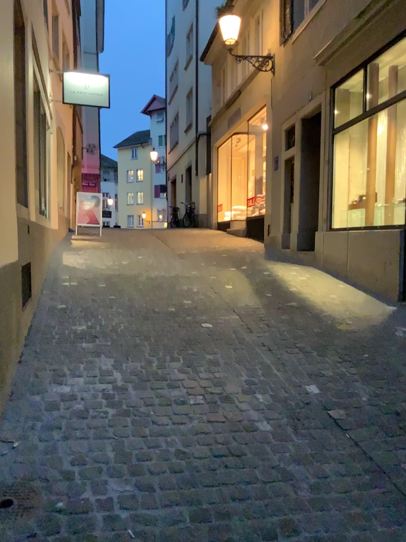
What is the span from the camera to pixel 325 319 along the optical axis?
14.7 feet

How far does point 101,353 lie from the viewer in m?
3.38

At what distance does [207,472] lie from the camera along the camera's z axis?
2049 mm

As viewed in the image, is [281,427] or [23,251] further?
[23,251]

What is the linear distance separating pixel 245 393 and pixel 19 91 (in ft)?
8.07

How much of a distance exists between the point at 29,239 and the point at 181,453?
222cm

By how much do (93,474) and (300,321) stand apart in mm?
2851

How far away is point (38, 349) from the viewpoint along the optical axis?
133 inches

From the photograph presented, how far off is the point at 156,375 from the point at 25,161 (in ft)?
6.03

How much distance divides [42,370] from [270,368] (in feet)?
5.28

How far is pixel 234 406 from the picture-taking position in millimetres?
2695

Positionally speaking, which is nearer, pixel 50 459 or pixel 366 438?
pixel 50 459

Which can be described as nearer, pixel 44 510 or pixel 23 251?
pixel 44 510

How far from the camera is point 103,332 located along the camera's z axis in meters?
3.84

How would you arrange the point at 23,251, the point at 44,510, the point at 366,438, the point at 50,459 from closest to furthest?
the point at 44,510
the point at 50,459
the point at 366,438
the point at 23,251

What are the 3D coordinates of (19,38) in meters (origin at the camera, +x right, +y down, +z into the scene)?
(-1.14, -1.41, 2.79)

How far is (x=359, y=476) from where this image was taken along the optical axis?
2121 mm

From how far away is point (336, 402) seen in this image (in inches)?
111

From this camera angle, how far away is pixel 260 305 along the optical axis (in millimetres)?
4945

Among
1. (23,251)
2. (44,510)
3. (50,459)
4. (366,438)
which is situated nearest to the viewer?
(44,510)

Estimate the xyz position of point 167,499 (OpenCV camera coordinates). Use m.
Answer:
(-0.15, 0.97, 1.86)

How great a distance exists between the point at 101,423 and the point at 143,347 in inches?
45.5

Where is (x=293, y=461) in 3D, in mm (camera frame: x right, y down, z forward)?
(449, 960, 2188)
